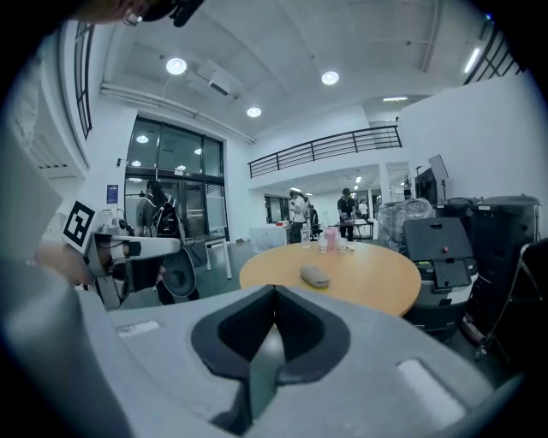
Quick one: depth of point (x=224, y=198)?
5072 millimeters

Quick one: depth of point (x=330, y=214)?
8315 millimeters

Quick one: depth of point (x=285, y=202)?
7753 millimeters

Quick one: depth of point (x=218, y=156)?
4894 millimeters

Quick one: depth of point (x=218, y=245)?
4536 millimeters

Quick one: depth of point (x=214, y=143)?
4692 millimeters

